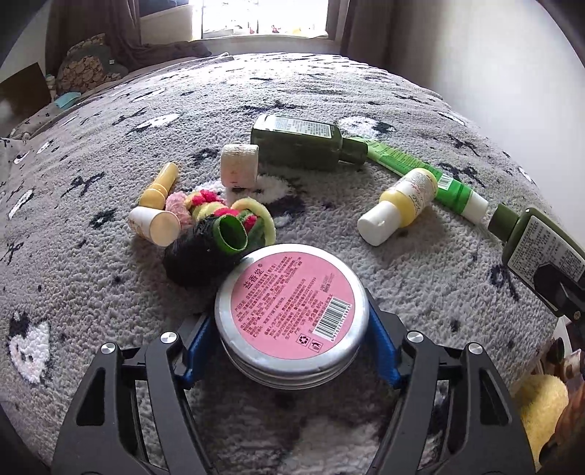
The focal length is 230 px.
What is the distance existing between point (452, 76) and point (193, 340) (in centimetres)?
168.0

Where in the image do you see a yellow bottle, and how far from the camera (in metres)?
(402, 205), 0.142 metres

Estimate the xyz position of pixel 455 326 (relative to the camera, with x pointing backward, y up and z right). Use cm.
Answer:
(-10.2, -5.5, 9.8)

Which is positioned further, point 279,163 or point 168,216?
point 279,163

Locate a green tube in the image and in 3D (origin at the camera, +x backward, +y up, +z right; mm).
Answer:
(451, 193), at (-165, 38, 143)

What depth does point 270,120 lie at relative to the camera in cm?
18.5

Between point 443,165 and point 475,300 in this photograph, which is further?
point 443,165

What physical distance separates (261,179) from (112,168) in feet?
0.63

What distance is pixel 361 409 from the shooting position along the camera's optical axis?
77 mm

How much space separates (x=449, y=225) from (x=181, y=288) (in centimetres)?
20.3

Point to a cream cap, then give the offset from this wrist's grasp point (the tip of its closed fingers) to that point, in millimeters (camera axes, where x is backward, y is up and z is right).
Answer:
(155, 227), offset (24, 39, -75)

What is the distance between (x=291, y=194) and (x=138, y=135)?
0.26m

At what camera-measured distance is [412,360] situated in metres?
0.06

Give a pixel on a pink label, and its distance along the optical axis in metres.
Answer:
[290,294], 0.090 metres

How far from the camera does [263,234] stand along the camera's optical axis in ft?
0.40

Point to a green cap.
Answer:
(502,223)

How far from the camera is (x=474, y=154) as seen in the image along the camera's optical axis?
0.29 m

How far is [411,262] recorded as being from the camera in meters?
0.13

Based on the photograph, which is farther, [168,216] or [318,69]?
[318,69]

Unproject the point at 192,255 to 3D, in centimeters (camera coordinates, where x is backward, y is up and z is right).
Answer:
(-9.1, -0.9, -4.4)

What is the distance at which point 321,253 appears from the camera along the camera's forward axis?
106 mm

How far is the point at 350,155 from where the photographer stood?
0.636 ft

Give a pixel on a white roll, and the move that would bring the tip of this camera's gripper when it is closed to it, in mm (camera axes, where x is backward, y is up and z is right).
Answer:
(238, 166), offset (-20, 84, -39)
